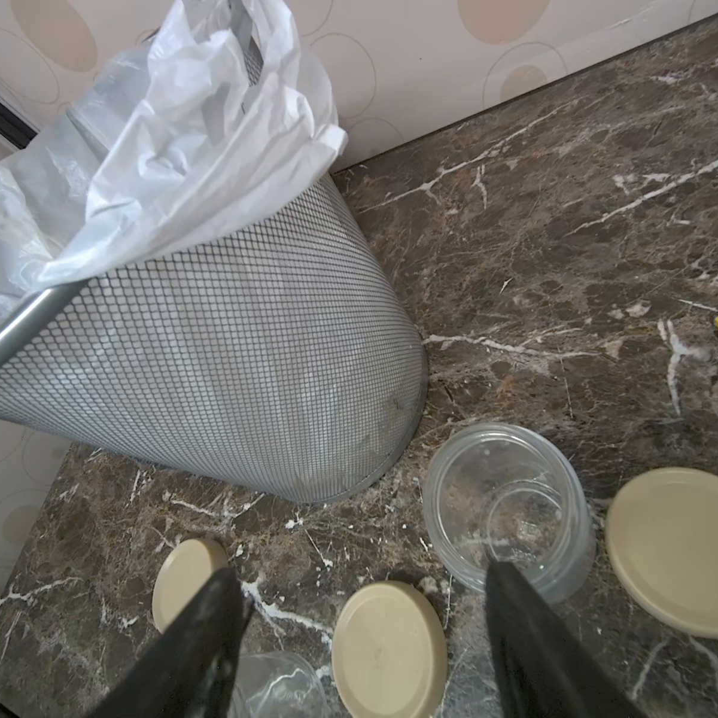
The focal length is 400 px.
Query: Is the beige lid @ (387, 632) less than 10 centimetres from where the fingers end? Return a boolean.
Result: False
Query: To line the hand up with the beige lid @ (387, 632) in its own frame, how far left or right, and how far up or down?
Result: 1.5 centimetres to the right, 19.9 centimetres down
